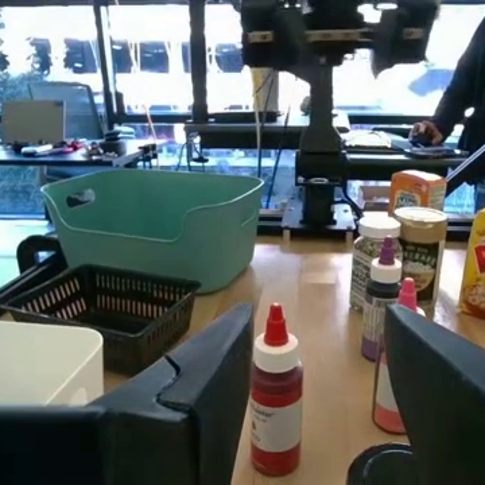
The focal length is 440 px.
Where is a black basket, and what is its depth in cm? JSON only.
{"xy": [134, 305], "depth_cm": 48.3}
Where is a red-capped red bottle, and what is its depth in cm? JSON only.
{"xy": [278, 369], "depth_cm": 26.5}
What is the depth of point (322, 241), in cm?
74.2
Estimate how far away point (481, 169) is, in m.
0.75
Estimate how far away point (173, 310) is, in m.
0.41
